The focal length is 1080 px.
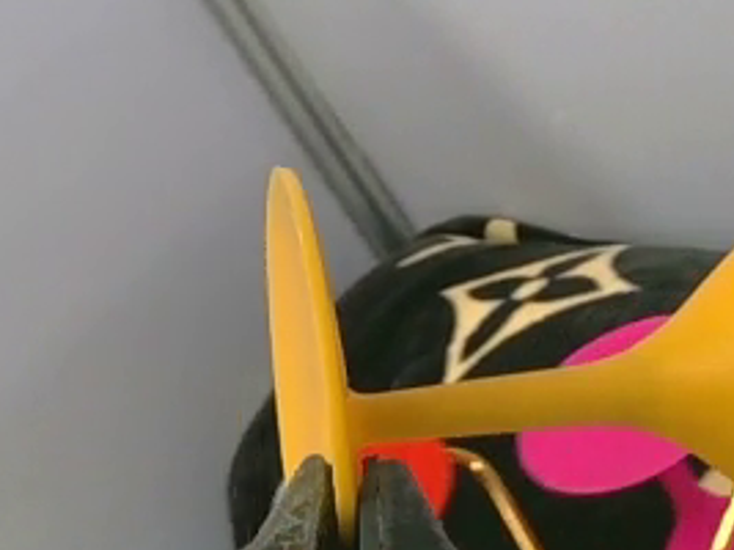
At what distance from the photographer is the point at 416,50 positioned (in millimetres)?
805

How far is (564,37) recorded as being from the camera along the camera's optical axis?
0.692 metres

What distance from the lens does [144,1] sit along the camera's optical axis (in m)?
0.862

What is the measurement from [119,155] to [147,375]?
179 millimetres

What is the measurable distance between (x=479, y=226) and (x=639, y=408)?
732 millimetres

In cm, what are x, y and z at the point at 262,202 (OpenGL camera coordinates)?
(-8.9, 6.2, -93.4)

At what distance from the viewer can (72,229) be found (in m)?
0.844

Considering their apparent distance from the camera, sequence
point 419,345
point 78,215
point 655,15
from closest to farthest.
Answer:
1. point 655,15
2. point 419,345
3. point 78,215

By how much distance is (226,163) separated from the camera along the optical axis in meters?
0.912

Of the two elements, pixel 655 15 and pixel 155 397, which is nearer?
pixel 655 15

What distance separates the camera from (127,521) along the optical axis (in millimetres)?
886

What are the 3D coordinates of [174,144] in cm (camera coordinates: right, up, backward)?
(-15.6, 10.5, -88.6)

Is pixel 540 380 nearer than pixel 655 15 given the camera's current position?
Yes

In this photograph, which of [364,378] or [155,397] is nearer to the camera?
[364,378]

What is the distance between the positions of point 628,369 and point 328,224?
2.678 feet

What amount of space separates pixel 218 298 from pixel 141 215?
9.8 centimetres

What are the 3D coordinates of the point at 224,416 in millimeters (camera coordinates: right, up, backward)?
(-123, -123, -928)

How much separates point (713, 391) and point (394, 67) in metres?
0.707

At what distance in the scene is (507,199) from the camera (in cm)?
86.7

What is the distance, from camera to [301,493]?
12.4 cm

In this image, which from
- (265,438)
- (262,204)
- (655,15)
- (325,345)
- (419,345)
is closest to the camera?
(325,345)

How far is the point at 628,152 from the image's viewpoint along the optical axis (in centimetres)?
72.9

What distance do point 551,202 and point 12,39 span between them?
420mm
